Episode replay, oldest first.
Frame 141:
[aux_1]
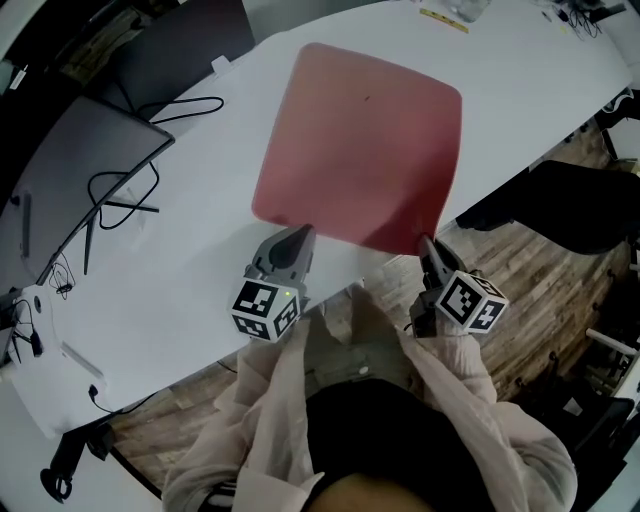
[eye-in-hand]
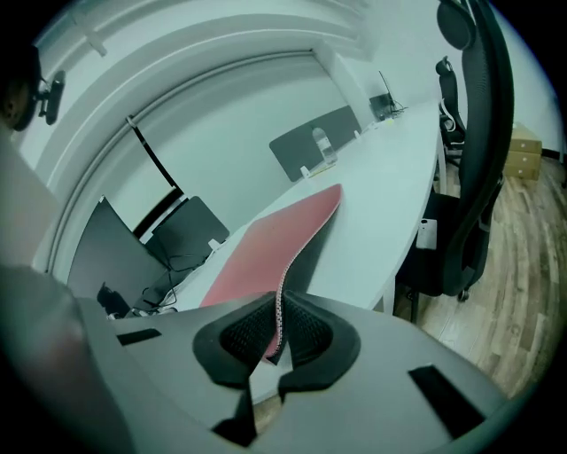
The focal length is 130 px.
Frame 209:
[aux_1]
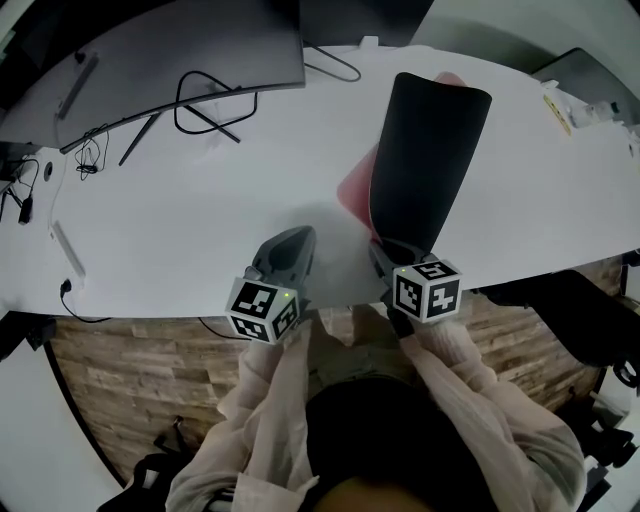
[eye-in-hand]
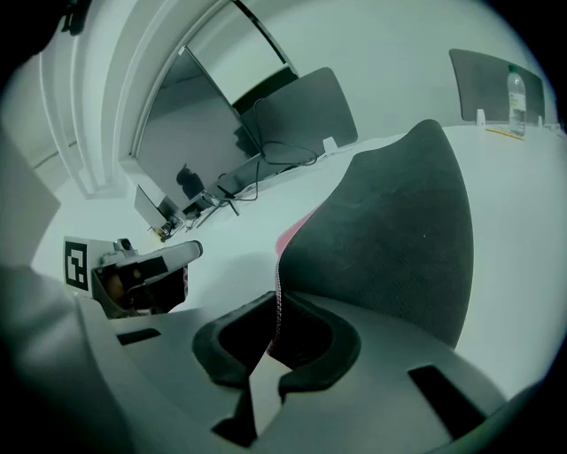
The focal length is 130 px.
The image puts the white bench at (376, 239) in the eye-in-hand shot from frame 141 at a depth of 18 centimeters.
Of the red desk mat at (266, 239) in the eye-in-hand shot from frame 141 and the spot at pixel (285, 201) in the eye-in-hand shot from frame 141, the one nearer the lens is the red desk mat at (266, 239) in the eye-in-hand shot from frame 141.
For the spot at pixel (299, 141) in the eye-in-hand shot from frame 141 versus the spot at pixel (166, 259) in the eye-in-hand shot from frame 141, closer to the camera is the spot at pixel (166, 259) in the eye-in-hand shot from frame 141.
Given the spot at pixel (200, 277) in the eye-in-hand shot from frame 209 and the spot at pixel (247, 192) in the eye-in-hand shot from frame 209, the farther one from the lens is the spot at pixel (247, 192) in the eye-in-hand shot from frame 209.
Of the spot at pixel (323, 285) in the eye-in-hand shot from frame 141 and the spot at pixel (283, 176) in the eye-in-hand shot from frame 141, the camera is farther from the spot at pixel (283, 176) in the eye-in-hand shot from frame 141.
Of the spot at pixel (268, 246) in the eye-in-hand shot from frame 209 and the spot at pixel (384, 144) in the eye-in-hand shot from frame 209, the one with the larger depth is the spot at pixel (384, 144) in the eye-in-hand shot from frame 209.
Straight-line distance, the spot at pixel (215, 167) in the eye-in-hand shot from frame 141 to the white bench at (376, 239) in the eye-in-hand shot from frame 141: 90 centimeters.
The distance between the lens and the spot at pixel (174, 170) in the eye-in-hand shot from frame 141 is 66 centimeters.
